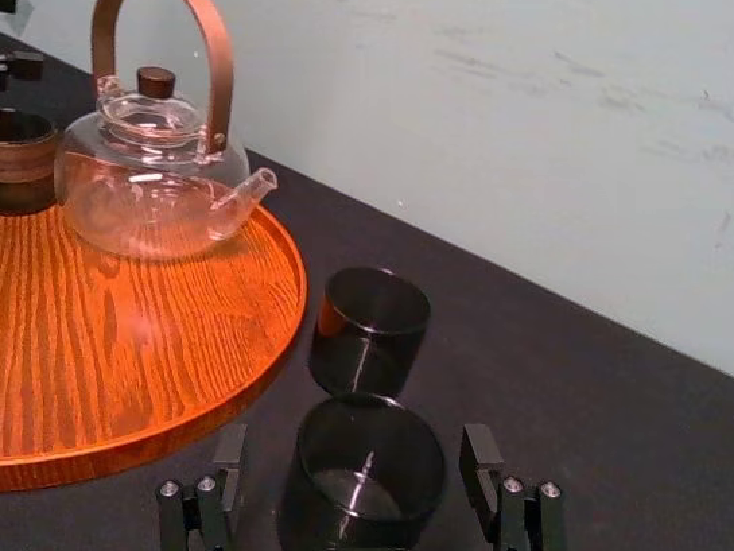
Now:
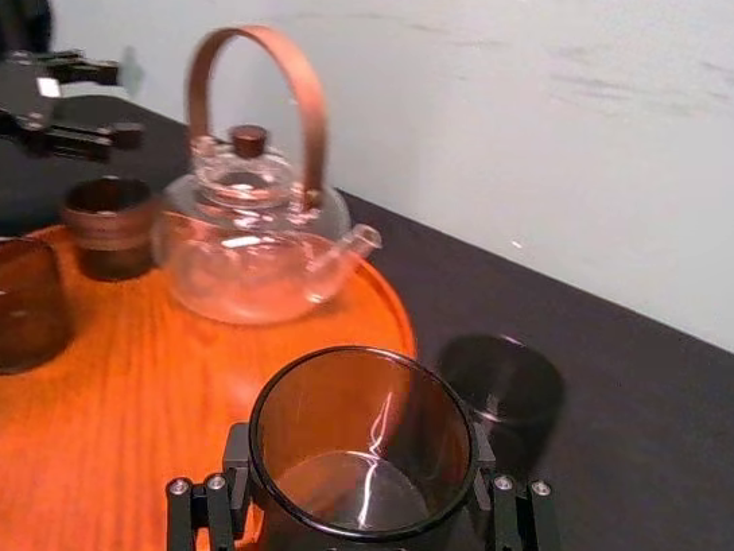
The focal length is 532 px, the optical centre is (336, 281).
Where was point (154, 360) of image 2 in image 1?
[55, 288]
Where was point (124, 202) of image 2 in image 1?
[22, 135]
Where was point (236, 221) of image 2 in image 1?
[142, 158]
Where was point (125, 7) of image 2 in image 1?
out of view
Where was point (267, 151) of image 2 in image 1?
[172, 95]
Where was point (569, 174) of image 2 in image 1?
[446, 141]
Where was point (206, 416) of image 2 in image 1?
[111, 338]
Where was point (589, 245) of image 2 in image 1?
[460, 205]
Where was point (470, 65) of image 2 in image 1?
[366, 34]
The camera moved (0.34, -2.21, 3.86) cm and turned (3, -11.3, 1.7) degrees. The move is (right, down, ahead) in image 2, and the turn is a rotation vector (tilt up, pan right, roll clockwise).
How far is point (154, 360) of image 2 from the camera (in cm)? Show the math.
Same point in image 1: (55, 288)
Lens distortion: small
Corrected for the turn = (55, 288) rotated by (-3, 11.3, -1.7) degrees = (178, 321)
Parallax in y = 321 - 360 = -39 px
Pixels from centre = 321 - 281 = 40 px
Depth = (focal length * move down - pixels from centre * move ahead) / parallax = (532 * (-2.21) - 40 * 3.86) / (-39) = (-1175.72 - 154.4) / (-39) = -1330.12 / (-39) = 34.1 cm
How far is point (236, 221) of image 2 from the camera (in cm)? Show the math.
Same point in image 1: (142, 158)
Lens distortion: small
Corrected for the turn = (142, 158) rotated by (-3, 11.3, -1.7) degrees = (253, 196)
Parallax in y = 196 - 221 = -25 px
Pixels from centre = 196 - 281 = -85 px
Depth = (focal length * move down - pixels from centre * move ahead) / parallax = (532 * (-2.21) - (-85) * 3.86) / (-25) = (-1175.72 - (-328.1)) / (-25) = -847.62 / (-25) = 33.9 cm
